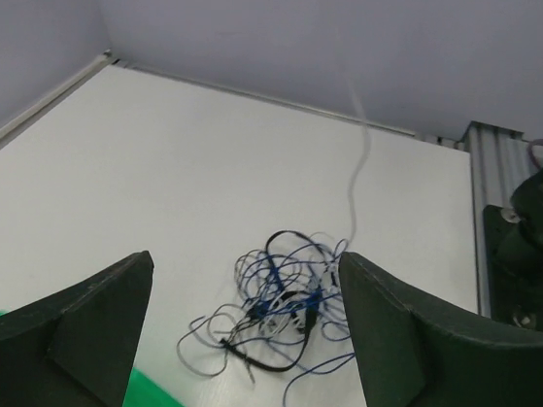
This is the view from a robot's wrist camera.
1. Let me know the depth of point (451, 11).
0.58 metres
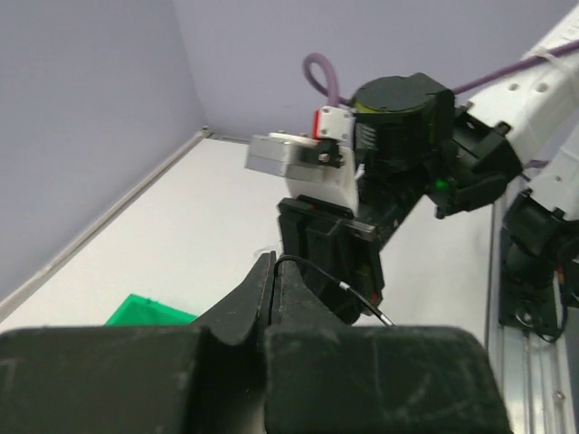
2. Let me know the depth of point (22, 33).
0.54 metres
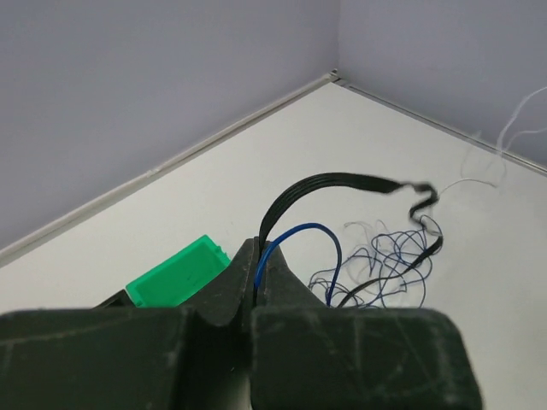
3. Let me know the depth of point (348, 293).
0.46 metres
